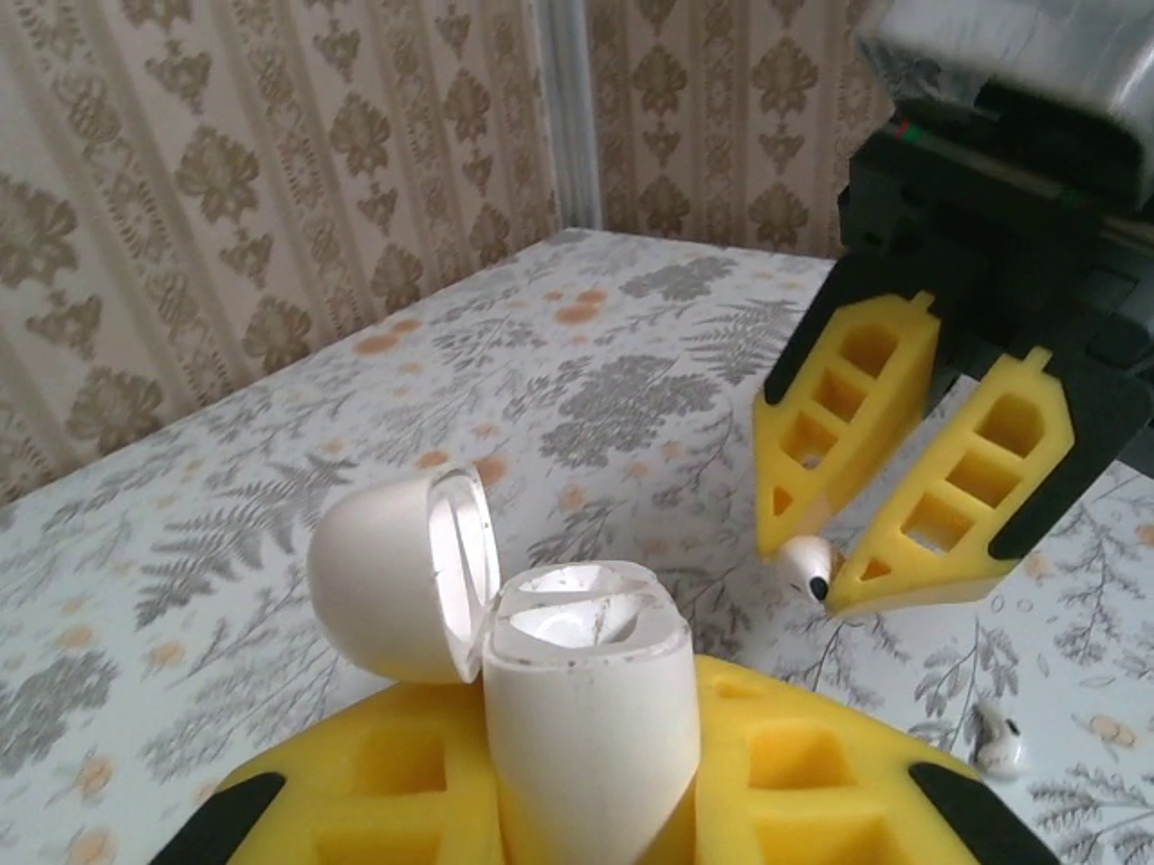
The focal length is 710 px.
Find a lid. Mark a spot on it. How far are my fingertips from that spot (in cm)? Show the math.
Where the fingertips would meet: at (596, 690), depth ~ 9.4 cm
Lid: at (402, 557), depth ~ 6.6 cm
Forward = object depth - fingertip depth = 6.6 - 9.4 = -2.8 cm
Right of the fingertips ~ -1.9 cm
Down from the fingertips ~ -2.3 cm
Total distance = sqrt(forward**2 + right**2 + down**2) = sqrt((-2.8)**2 + (-1.9)**2 + (-2.3)**2) = 4.1 cm
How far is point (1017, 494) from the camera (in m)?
0.130
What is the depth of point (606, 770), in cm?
5.9
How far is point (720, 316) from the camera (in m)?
0.606
